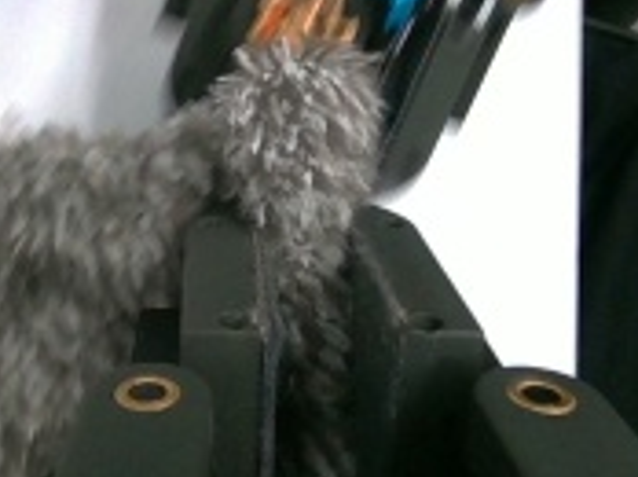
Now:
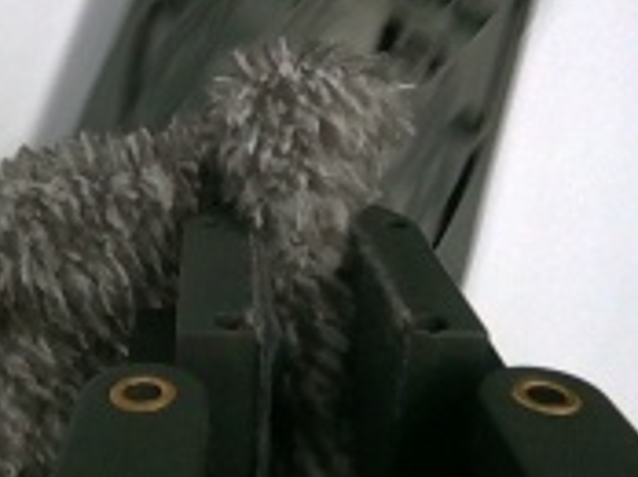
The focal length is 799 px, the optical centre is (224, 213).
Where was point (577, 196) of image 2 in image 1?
hidden
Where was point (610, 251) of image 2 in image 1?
hidden
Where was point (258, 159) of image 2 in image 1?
moved
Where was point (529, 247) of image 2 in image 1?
hidden
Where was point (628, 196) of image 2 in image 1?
hidden
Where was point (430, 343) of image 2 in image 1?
on the gripper
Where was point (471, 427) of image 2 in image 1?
on the gripper
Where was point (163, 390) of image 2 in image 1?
on the gripper
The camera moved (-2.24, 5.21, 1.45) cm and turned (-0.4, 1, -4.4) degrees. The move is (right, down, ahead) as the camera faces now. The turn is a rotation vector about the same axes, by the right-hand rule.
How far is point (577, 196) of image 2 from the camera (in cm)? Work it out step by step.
Same point in image 1: hidden, so can't triangulate
Depth by eye ≈ 17.7 cm
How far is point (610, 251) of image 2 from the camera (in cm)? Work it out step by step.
Same point in image 1: hidden, so can't triangulate
Depth by eye ≈ 17.6 cm
